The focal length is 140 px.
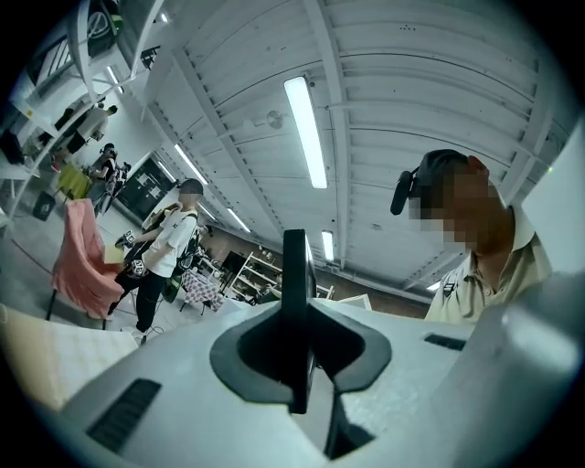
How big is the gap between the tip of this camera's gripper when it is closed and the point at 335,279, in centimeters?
448.0

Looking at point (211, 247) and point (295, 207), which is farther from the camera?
point (211, 247)

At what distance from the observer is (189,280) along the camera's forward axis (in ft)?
7.03

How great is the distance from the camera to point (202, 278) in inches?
96.23

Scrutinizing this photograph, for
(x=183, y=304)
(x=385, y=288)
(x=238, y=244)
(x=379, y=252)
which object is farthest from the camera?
(x=238, y=244)

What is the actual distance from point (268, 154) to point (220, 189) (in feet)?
9.07

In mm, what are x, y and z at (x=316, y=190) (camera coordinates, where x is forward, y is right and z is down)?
(2315, 387, -737)

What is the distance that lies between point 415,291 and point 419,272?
0.95 metres

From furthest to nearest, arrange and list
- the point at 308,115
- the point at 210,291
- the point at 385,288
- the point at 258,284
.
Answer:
the point at 258,284, the point at 385,288, the point at 210,291, the point at 308,115

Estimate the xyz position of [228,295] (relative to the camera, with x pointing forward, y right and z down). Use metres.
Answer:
(4.229, -2.259, 2.140)

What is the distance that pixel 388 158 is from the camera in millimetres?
1297

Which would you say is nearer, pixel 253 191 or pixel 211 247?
pixel 253 191

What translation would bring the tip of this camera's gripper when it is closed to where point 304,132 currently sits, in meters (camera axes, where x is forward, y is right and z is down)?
(1.057, 0.094, -1.036)

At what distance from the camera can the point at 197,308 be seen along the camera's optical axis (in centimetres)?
240.9

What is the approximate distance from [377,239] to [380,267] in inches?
52.04

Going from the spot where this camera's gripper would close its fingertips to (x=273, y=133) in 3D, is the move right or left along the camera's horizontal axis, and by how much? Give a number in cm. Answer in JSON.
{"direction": "left", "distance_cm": 30.3}

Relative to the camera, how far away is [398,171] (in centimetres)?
134.5

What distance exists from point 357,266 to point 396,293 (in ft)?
4.70

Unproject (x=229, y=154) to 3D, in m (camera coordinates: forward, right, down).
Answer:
(2.169, -1.162, -1.432)

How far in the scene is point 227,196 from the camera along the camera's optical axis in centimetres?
429.0

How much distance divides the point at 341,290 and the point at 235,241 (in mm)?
4695

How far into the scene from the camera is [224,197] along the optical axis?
4.44m

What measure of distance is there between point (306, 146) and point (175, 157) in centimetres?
511.8

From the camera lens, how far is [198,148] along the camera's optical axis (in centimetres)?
269.1

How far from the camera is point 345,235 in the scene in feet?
8.56

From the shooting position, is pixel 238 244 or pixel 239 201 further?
pixel 238 244

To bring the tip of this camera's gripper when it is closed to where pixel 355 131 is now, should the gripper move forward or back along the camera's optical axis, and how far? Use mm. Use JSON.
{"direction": "forward", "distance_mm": 1137}
